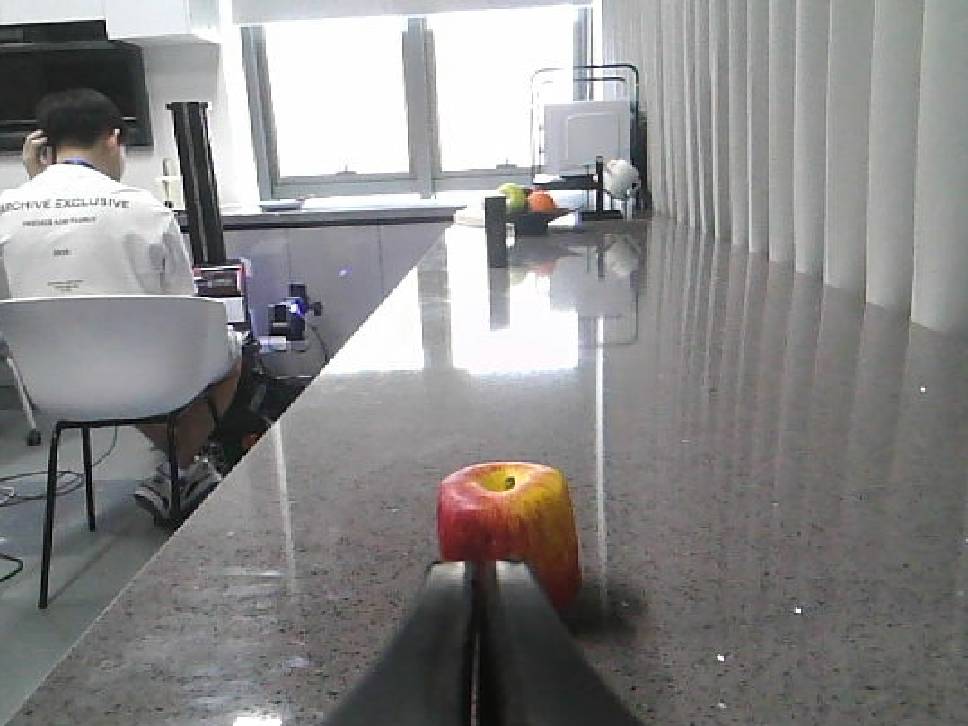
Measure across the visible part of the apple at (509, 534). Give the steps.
Physical size: about 6.1 cm
Endpoints: (439, 534), (577, 534)
Size in pixels = 577 - 439 = 138 px
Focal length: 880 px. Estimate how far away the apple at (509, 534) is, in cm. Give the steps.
Distance from the camera = focal length * physical size / size in pixels = 880 * 6.1 / 138 = 38.9 cm
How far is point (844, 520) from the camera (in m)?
0.502
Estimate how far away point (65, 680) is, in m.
0.383
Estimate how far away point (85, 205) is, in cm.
217.0
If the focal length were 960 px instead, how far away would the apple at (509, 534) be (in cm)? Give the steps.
Distance from the camera = focal length * physical size / size in pixels = 960 * 6.1 / 138 = 42.4 cm
